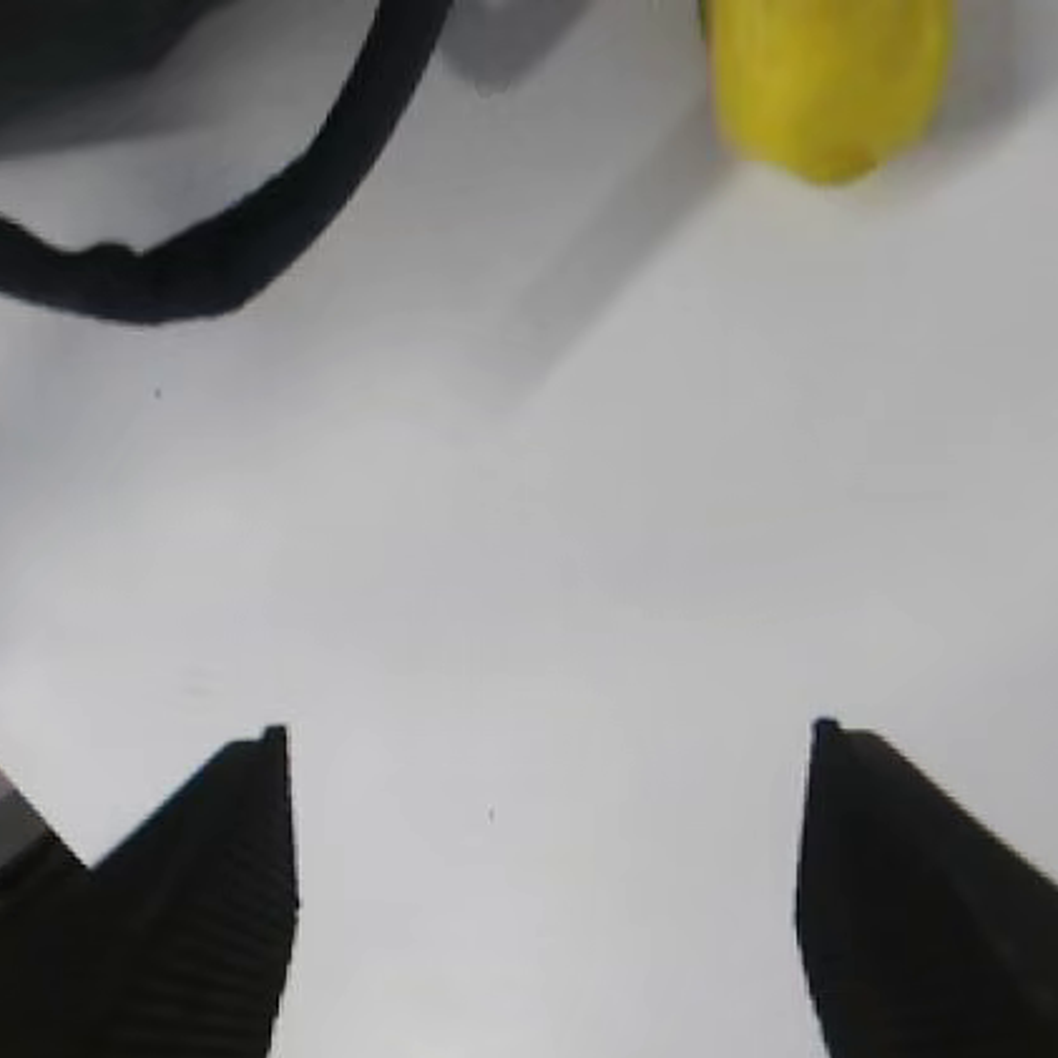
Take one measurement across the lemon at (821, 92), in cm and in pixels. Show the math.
Physical span ≈ 3.9 cm
Edges: (714, 92), (941, 92)
Span in pixels = 941 - 714 = 227 px
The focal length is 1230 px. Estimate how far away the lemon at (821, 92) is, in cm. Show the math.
Distance = focal length · physical span / span in pixels = 1230 · 3.9 / 227 = 21.1 cm
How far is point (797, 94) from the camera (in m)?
0.21
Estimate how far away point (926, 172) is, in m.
0.24
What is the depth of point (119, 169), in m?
0.28
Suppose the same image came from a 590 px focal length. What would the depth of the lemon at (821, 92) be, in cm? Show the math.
Distance = focal length · physical span / span in pixels = 590 · 3.9 / 227 = 10.1 cm
